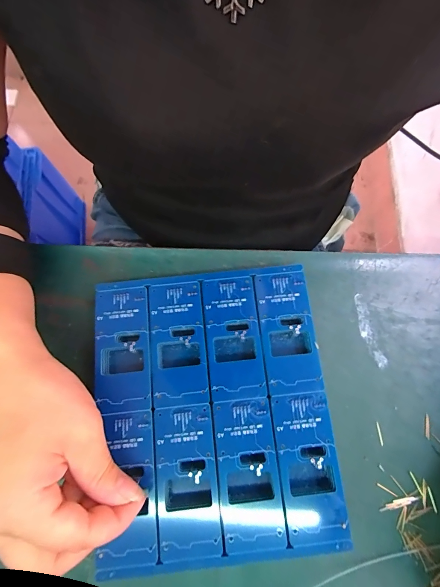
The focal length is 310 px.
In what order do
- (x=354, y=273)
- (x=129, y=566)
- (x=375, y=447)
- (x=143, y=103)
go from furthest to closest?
(x=354, y=273) → (x=375, y=447) → (x=129, y=566) → (x=143, y=103)

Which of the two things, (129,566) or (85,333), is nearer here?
(129,566)

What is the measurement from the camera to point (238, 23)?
140 mm

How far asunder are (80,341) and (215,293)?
0.11 meters

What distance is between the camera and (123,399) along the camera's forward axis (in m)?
0.21

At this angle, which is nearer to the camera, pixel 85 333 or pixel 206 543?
pixel 206 543

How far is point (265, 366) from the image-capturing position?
22.0 centimetres

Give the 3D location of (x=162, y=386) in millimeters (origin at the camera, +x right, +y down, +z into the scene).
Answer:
(-40, 66, 216)

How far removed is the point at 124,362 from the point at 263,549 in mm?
152

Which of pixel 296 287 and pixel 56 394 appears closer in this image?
pixel 56 394

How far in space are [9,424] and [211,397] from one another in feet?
0.38

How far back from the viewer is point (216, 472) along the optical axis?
0.20m

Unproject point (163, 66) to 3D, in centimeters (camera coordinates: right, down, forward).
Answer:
(-2.7, -11.0, 15.0)

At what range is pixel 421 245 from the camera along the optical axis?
0.92 m

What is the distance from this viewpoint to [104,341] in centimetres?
22.5

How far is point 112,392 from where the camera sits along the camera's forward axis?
21.5cm

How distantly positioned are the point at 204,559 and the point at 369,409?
15.0cm

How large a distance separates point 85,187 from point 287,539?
4.442 ft

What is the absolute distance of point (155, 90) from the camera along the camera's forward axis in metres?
0.16

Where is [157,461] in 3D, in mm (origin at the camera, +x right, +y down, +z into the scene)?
(-41, 111, 203)

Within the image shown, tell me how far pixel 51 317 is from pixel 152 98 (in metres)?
0.18

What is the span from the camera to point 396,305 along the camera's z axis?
9.96 inches

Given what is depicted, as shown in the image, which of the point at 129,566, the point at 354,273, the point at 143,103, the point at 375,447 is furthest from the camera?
the point at 354,273
